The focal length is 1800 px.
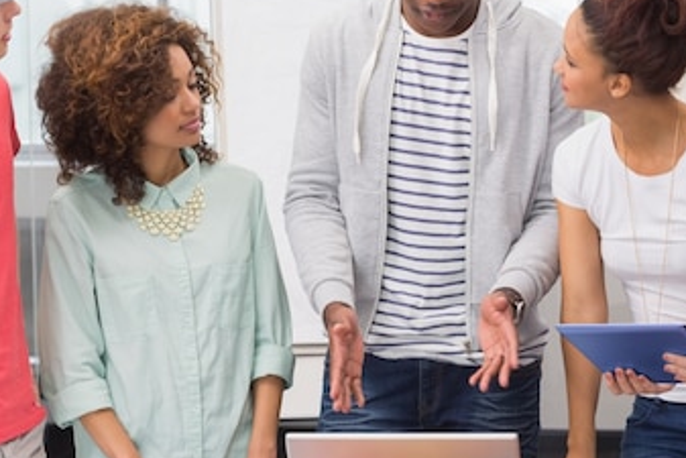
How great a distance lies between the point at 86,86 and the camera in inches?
112

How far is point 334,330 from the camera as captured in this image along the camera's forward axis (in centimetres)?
292

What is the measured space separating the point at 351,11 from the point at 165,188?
1.60 feet

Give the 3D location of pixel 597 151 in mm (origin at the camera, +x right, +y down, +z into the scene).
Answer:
(409, -124, 2886)

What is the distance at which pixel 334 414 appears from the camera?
310 cm

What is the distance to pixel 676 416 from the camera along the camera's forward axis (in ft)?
9.13

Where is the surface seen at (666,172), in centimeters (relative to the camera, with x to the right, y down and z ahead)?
(51, -9, 284)

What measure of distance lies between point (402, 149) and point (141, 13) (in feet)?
1.64

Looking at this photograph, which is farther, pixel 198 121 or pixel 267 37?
pixel 267 37

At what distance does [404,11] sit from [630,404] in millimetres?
3033

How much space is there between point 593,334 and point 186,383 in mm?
762

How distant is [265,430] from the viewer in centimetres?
285

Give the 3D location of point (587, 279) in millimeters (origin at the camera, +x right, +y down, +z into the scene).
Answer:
(397, 83, 2918)

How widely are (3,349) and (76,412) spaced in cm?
15

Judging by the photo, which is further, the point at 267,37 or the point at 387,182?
the point at 267,37

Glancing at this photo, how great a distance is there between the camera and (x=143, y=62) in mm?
2840

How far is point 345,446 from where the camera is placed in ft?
7.76

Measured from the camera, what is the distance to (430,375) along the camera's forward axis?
3042 mm

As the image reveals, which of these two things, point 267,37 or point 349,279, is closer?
point 349,279

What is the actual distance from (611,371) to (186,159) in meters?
0.83

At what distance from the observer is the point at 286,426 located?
6144 mm
